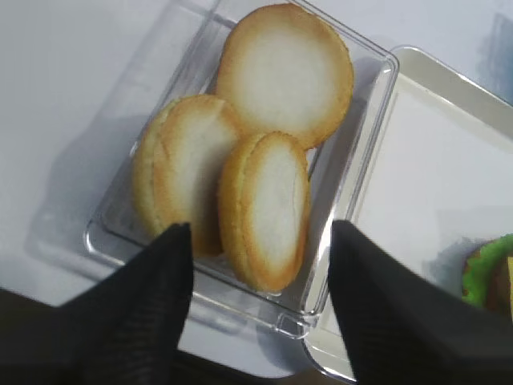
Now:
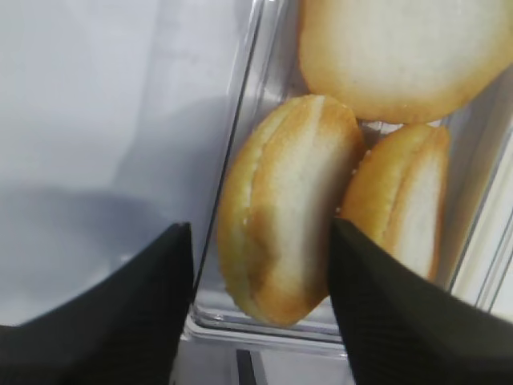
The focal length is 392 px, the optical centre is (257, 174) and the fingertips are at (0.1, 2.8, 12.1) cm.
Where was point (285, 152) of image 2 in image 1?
[194, 116]
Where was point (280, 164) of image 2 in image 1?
[190, 120]
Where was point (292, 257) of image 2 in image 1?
[184, 184]
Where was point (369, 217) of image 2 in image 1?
[235, 162]
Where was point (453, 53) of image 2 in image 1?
[307, 107]
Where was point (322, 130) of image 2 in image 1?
[221, 119]
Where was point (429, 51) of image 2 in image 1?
[293, 103]
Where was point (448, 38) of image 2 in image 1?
[304, 98]
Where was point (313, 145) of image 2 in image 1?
[214, 124]
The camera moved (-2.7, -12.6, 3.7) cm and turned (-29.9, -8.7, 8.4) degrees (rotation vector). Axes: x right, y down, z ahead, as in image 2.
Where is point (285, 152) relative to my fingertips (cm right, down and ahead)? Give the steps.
Match in image 1: (194, 116)
Lens distortion: small
Without the rotation = (194, 116) rotated by (29.9, 8.7, -8.4) degrees = (220, -123)
Disparity in y = -123 - 152 = -275 px
Pixels from centre = -123 - 174 = -297 px
Depth = (focal length · move down - pixels from centre · move ahead) / disparity = (392 · (-12.6) - (-297) · 3.7) / (-275) = (-4939.2 - (-1098.9)) / (-275) = -3840.3 / (-275) = 14.0 cm
Right of the camera = (x - centre x) · depth / focal length = (285 - 257) · 14.0 / 392 = 1.0 cm
Down from the camera = (y - centre y) · depth / focal length = (152 - 174) · 14.0 / 392 = -0.8 cm
Offset = (right, down, depth) - fingertips = (1.0, -0.8, 14.0) - (0.1, 2.8, 12.1) = (0.9, -3.6, 1.9) cm
Between the fingers? no
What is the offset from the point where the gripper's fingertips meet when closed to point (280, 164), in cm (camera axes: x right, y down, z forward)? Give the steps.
Match in image 1: (190, 120)
Lens distortion: small
Without the rotation = (190, 120) rotated by (29.9, 8.7, -8.4) degrees = (216, -116)
Disparity in y = -116 - 164 = -280 px
Pixels from centre = -116 - 174 = -290 px
Depth = (focal length · move down - pixels from centre · move ahead) / disparity = (392 · (-12.6) - (-290) · 3.7) / (-280) = (-4939.2 - (-1073)) / (-280) = -3866.2 / (-280) = 13.8 cm
Right of the camera = (x - centre x) · depth / focal length = (280 - 257) · 13.8 / 392 = 0.8 cm
Down from the camera = (y - centre y) · depth / focal length = (164 - 174) · 13.8 / 392 = -0.4 cm
Offset = (right, down, depth) - fingertips = (0.8, -0.4, 13.8) - (0.1, 2.8, 12.1) = (0.7, -3.2, 1.7) cm
Between the fingers? no
